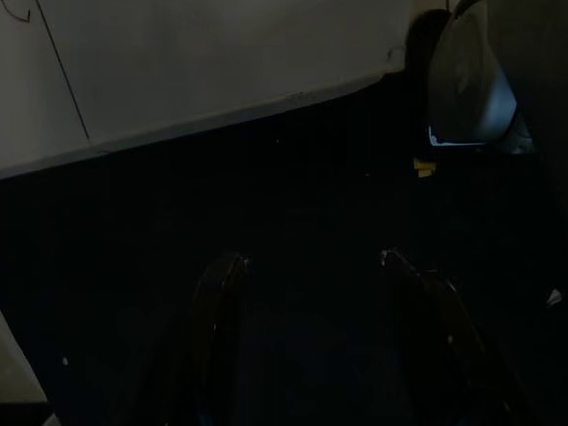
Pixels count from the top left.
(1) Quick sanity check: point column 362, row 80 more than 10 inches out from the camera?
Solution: Yes.
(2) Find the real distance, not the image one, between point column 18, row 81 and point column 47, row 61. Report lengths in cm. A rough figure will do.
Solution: 6
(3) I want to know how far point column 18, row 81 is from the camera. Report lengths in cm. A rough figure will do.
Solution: 60
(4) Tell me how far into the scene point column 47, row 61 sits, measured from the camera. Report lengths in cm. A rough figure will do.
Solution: 58
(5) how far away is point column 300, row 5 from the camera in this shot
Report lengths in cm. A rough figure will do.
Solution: 51
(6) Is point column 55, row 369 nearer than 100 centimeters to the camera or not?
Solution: Yes.
